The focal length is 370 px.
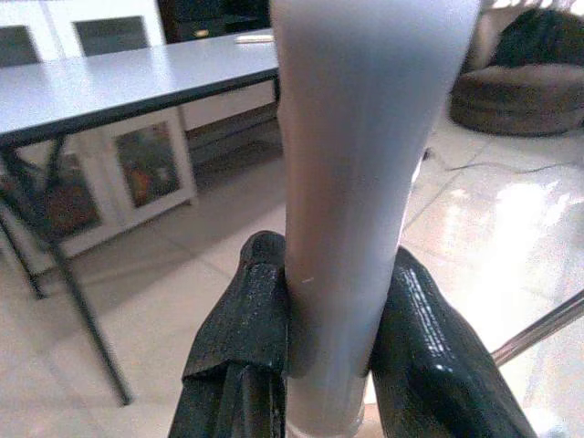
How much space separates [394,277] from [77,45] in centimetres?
129.8

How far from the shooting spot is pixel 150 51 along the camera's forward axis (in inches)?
42.85

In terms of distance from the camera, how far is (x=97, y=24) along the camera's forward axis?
3.570 feet

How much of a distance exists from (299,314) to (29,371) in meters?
1.156

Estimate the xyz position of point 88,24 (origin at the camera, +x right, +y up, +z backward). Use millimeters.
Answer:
(-600, 568, -1076)

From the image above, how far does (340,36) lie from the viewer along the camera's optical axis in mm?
62

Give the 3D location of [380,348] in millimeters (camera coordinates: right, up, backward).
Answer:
(18, -26, -77)

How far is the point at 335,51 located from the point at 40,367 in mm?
1172

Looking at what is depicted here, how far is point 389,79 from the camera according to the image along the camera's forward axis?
6.5 cm

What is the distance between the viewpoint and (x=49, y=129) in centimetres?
56.1

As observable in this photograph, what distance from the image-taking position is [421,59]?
64 millimetres

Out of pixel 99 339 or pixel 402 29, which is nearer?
pixel 402 29

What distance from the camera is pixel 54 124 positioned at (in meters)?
0.562

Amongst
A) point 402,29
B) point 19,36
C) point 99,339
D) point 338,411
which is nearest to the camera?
point 402,29

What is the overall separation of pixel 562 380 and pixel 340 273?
1068 mm

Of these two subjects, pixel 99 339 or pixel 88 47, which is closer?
pixel 99 339

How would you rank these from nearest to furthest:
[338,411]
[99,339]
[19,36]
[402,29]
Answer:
[402,29], [338,411], [99,339], [19,36]

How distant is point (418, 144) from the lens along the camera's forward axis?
0.231ft

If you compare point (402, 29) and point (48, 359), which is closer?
point (402, 29)

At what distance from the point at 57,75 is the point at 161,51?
320 mm

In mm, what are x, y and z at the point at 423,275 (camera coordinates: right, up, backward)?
(27, -11, -78)

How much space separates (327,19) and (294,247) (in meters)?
0.038

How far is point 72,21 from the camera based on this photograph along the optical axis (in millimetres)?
1048
